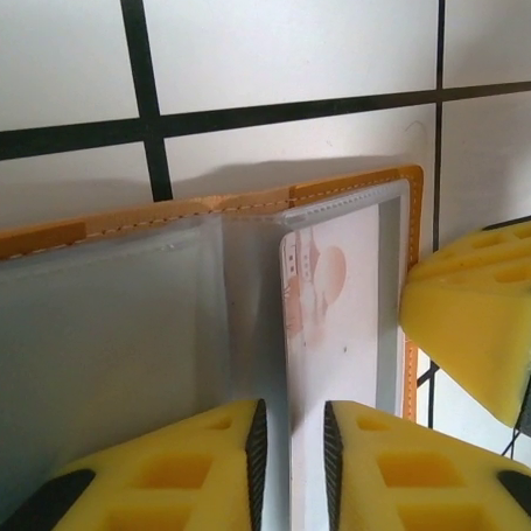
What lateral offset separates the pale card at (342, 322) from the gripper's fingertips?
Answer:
Right: 1.1 centimetres
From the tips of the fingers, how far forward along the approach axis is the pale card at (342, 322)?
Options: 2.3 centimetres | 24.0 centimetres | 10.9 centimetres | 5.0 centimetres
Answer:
2.3 centimetres
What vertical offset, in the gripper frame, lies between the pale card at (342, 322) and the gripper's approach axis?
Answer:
Up: 0.8 centimetres
